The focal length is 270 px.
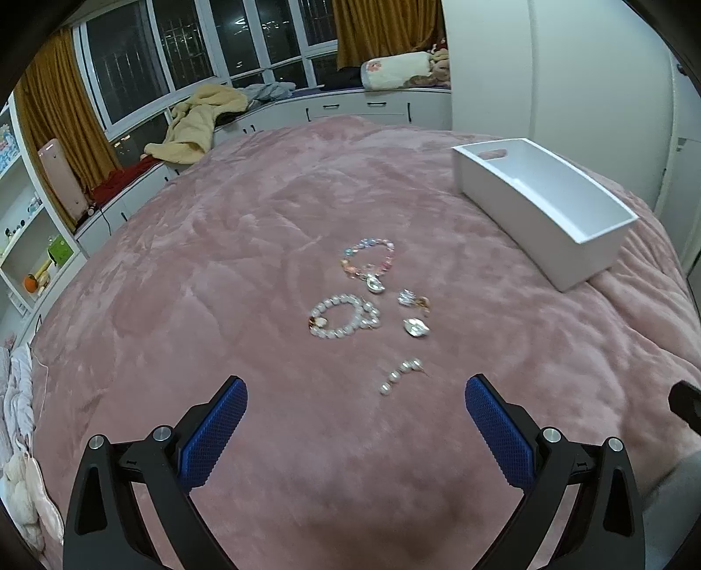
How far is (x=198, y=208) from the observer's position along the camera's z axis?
20.07 inches

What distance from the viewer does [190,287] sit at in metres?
0.372

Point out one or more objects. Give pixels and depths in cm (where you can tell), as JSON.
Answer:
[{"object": "white pearl bracelet", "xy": [342, 317]}, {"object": "short pearl string", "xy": [394, 376]}, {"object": "multicolour bead bracelet", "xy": [368, 259]}, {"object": "pink bedspread", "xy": [219, 263], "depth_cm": 39.1}, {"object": "empty white box", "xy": [543, 206]}, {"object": "wardrobe", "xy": [548, 66]}]

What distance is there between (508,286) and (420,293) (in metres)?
0.116

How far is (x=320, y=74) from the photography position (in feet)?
5.932

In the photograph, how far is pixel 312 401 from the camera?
0.848ft

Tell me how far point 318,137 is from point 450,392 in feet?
2.287

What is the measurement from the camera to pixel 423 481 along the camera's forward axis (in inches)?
7.63

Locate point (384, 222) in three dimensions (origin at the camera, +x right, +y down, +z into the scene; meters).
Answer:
(0.050, -0.125, 0.409)

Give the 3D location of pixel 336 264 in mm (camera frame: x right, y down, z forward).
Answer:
(-23, -51, 367)

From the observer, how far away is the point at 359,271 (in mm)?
354

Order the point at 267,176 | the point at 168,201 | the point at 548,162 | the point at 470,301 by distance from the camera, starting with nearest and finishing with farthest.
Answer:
the point at 470,301 → the point at 548,162 → the point at 267,176 → the point at 168,201

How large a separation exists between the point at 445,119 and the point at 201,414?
5.664ft

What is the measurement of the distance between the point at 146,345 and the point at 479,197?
1.927ft

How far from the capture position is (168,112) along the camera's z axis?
1367 mm

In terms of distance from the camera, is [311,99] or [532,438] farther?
[311,99]

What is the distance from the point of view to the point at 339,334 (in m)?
0.302

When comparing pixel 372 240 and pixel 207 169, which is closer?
pixel 372 240
